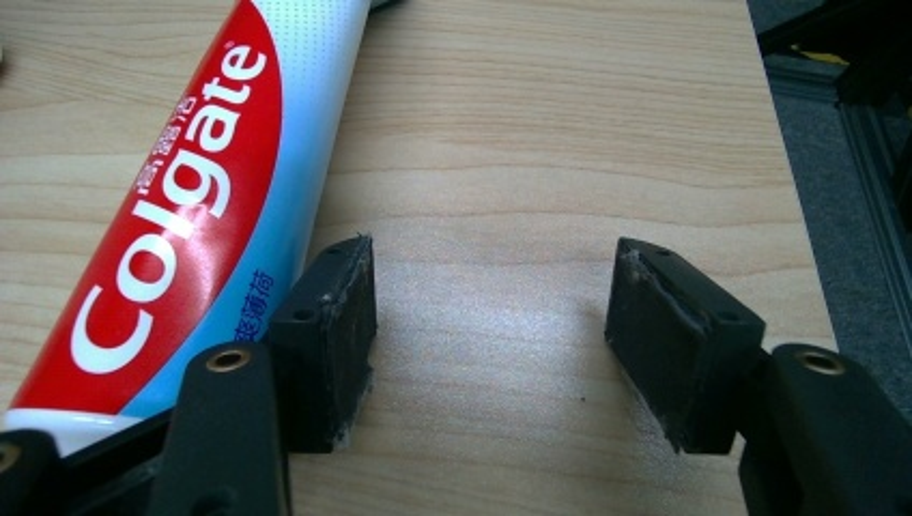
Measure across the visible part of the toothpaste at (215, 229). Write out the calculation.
True span: about 3.4 cm
Opposite edges: (133, 183), (297, 274)
Span in the image = sqrt((297 - 133)^2 + (274 - 183)^2) = 188 px
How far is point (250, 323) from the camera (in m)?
0.077
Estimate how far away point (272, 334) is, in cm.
6.4
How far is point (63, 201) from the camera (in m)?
0.126
